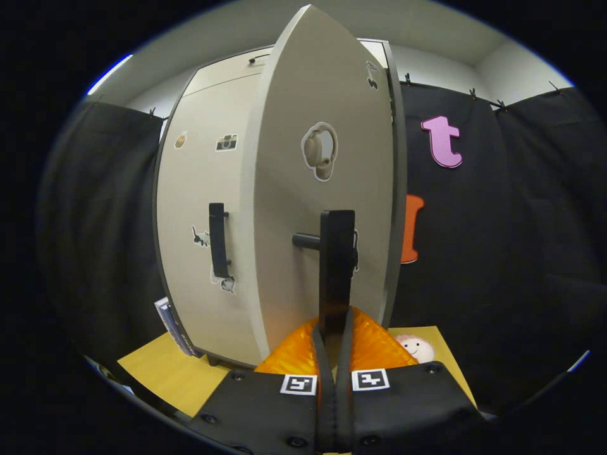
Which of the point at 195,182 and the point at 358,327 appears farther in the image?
the point at 195,182

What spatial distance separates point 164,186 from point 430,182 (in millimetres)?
497

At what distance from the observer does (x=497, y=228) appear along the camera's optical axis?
0.340m

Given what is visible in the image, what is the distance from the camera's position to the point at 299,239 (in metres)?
0.128

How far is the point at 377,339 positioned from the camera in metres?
0.094

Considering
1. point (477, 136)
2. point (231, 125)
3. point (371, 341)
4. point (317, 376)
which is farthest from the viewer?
point (477, 136)

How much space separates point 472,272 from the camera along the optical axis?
369 mm

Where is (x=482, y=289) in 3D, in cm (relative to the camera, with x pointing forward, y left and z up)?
(36.1, -47.6, -19.0)

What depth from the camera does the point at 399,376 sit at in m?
0.054

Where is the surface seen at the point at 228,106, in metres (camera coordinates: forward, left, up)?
(0.178, 0.090, 0.153)

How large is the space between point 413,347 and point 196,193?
0.435m

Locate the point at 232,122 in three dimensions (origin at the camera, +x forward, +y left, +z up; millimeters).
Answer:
(179, 79, 125)

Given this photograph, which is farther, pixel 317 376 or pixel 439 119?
pixel 439 119

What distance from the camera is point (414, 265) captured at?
41.4 centimetres

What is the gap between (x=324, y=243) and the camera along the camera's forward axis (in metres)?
0.109

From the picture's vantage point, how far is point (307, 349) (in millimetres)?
96

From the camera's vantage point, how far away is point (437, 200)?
0.382 meters

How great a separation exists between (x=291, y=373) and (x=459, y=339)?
2.119ft

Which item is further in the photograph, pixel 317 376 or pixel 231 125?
pixel 231 125

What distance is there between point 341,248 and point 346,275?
21 millimetres

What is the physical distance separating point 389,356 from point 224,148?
0.236 m

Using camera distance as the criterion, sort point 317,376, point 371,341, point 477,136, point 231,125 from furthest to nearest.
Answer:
point 477,136
point 231,125
point 371,341
point 317,376

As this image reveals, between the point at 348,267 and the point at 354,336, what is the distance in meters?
0.049
